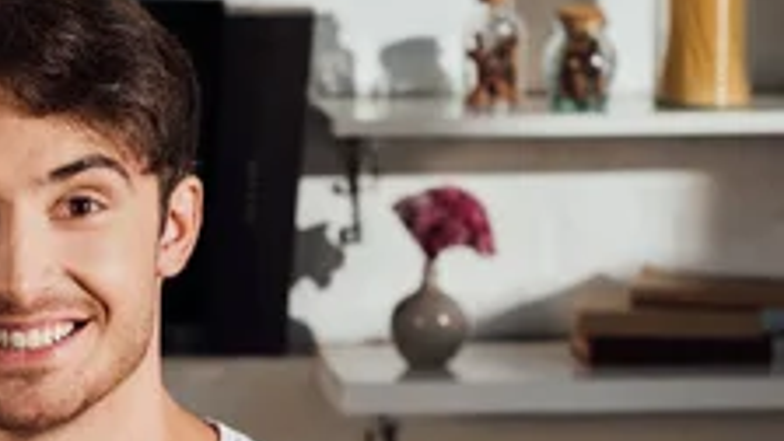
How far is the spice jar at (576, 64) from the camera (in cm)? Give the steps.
Edge pixels: (582, 3), (582, 113)
Physical size: about 13.8 cm
Apparent size = 113 - 3 = 110 px
Focal length: about 3110 px
Distance from the camera = focal length * physical size / apparent size = 3110 * 13.8 / 110 = 390.2 cm
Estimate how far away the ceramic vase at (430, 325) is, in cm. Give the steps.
Edge pixels: (431, 262), (418, 374)
Physical size: about 14.0 cm
Apparent size = sqrt((431 - 418)^2 + (374 - 262)^2) = 113 px
Distance from the camera = focal length * physical size / apparent size = 3110 * 14.0 / 113 = 385.3 cm
